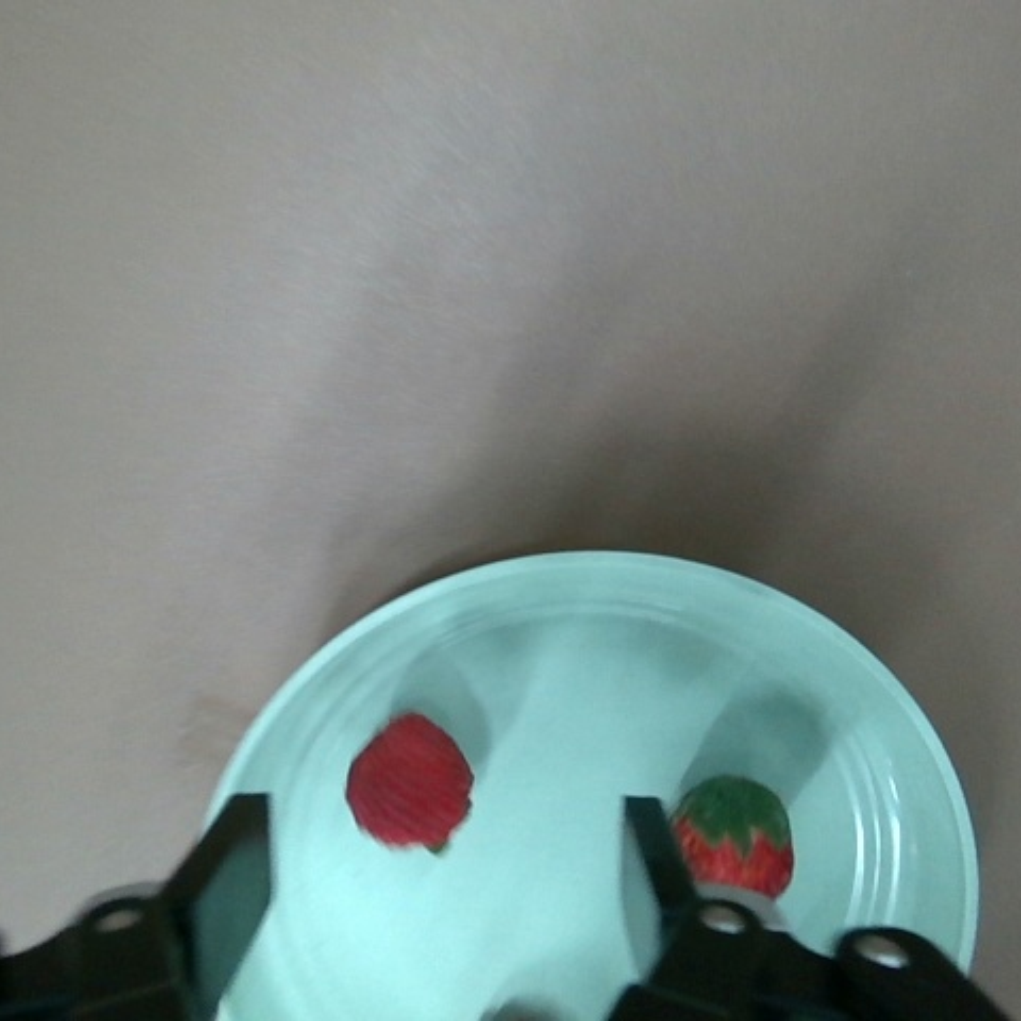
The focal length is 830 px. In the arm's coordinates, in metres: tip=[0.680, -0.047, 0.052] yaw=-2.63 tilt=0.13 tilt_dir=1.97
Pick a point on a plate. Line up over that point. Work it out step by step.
Plate: at (592, 679)
Going straight down, the gripper lands at: (461, 710)
Offset right in the picture ≈ 0.034 m
Offset up in the picture ≈ 0.008 m
Picture right, in the arm's axes = (cos(yaw), sin(yaw)) = (cos(-2.63), sin(-2.63)) = (-0.872, -0.490)
Picture up, in the arm's axes = (-sin(yaw), cos(yaw)) = (0.490, -0.872)
Move = offset right × picture right + offset up × picture up = 0.034 × (-0.872, -0.490) + 0.008 × (0.490, -0.872) = (-0.026, -0.024) m
Goal = tip + move = (0.680, -0.047) + (-0.026, -0.024) = (0.654, -0.071) m
Length of the move = √((-0.026)² + (-0.024)²) = 0.035 m
Lined up already (within 0.02 m)? 0.035 ≥ 0.02, so no
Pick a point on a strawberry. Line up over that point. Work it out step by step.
Strawberry: at (409, 785)
Going straight down, the gripper lands at: (461, 710)
Offset right in the picture ≈ -0.012 m
Offset up in the picture ≈ -0.008 m
Picture right, in the arm's axes = (cos(yaw), sin(yaw)) = (cos(-2.63), sin(-2.63)) = (-0.872, -0.490)
Picture up, in the arm's axes = (-sin(yaw), cos(yaw)) = (0.490, -0.872)
Move = offset right × picture right + offset up × picture up = -0.012 × (-0.872, -0.490) + (-0.008) × (0.490, -0.872) = (0.007, 0.013) m
Goal = tip + move = (0.680, -0.047) + (0.007, 0.013) = (0.687, -0.034) m
Length of the move = √(0.007² + 0.013²) = 0.015 m
Lined up already (within 0.02 m)? 0.015 < 0.02, so yes
